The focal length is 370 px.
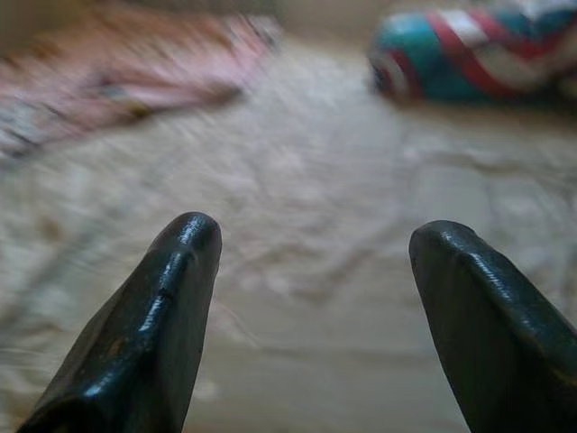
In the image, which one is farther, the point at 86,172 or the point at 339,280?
the point at 86,172

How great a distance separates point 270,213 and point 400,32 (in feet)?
2.055

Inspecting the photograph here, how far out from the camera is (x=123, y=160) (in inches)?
25.58

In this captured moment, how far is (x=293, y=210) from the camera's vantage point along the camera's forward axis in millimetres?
579

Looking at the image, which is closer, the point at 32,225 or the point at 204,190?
the point at 32,225

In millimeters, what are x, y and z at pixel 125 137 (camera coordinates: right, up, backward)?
(-314, 151, -708)

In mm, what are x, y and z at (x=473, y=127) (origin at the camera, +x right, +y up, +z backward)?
(442, 206, -847)

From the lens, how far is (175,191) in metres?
0.594

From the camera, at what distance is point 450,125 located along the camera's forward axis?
2.773 feet

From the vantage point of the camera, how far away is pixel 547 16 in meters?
0.819

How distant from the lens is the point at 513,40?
84.3 cm

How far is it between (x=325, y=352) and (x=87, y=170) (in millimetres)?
494

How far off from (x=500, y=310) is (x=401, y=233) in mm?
508

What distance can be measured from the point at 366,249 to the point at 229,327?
0.732 feet

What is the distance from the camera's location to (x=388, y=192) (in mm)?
632

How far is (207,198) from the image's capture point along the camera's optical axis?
58.8 centimetres

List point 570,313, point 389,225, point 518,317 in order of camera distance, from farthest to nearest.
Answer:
point 389,225, point 570,313, point 518,317

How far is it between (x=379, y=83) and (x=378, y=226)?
55.8cm

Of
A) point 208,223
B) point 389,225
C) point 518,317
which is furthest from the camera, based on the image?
point 389,225

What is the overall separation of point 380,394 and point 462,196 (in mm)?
410

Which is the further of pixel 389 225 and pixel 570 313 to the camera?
pixel 389 225

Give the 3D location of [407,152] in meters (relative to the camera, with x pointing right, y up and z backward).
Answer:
(0.249, 0.128, -0.744)

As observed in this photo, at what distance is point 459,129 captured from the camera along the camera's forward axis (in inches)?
32.94
